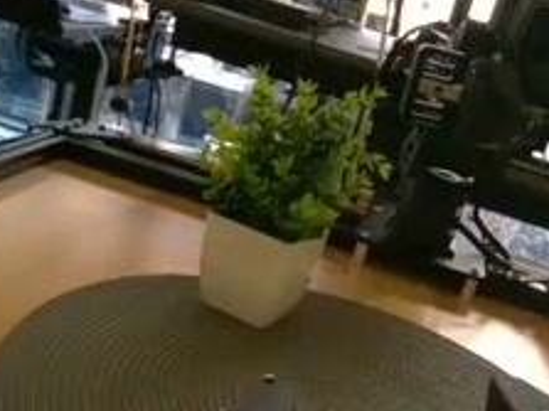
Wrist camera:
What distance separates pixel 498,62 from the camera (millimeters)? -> 617 millimeters.
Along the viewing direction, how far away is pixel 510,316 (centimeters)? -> I'd say 73.4 centimeters.
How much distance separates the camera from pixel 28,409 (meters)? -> I'd say 0.400 meters.
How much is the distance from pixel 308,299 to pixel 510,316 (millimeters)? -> Estimated: 220 millimeters.
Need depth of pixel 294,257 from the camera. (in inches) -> About 21.3 inches from the camera.
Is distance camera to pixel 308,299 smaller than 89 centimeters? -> yes
